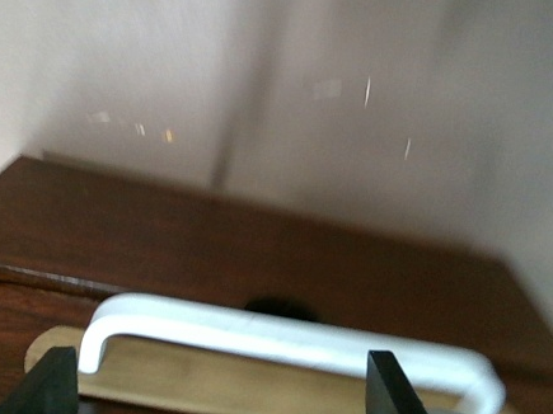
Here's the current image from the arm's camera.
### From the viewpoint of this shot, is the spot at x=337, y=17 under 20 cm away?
no

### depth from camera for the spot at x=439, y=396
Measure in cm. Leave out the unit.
20.8

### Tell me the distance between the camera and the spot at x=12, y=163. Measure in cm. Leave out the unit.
29.6

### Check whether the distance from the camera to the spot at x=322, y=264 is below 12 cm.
no

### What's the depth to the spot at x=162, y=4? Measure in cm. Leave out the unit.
26.6

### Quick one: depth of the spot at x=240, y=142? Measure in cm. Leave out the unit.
31.0

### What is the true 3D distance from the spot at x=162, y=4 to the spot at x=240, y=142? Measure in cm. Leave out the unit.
9.4

